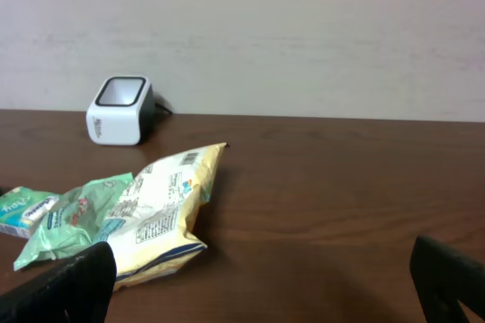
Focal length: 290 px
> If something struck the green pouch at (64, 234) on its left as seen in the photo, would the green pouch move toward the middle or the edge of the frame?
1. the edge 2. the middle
2.
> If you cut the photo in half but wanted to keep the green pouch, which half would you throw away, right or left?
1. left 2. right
2.
